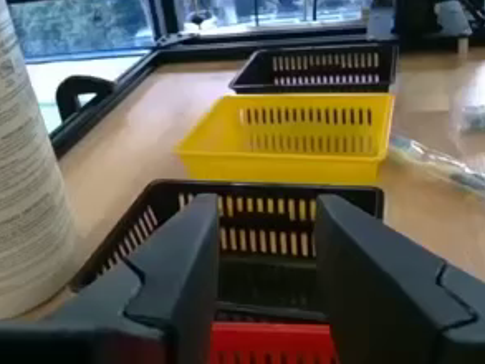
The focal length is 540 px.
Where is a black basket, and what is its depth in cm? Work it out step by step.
Location: (351, 68)
Opposite edges: (242, 69), (394, 67)
Size in pixels = √((394 - 242)² + (69 - 67)²) = 152 px
True size ≈ 15.9 cm
Depth = focal length × true size / size in pixels = 540 × 15.9 / 152 = 56.5 cm
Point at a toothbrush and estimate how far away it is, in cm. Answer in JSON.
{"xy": [484, 118], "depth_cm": 47.7}
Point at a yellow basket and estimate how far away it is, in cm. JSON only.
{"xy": [273, 138], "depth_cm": 47.7}
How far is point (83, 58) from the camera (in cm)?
382.9
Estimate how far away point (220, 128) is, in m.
0.467
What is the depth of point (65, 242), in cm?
36.1
